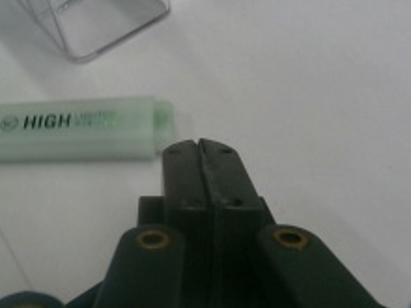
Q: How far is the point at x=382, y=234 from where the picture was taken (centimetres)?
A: 14.9 centimetres
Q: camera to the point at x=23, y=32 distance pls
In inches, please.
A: 7.8 inches
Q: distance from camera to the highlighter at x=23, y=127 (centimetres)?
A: 15.3 centimetres
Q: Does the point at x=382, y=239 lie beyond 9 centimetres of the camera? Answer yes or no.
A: yes
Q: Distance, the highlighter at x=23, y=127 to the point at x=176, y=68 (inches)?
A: 2.9 inches
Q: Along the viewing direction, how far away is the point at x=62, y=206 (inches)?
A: 5.9 inches
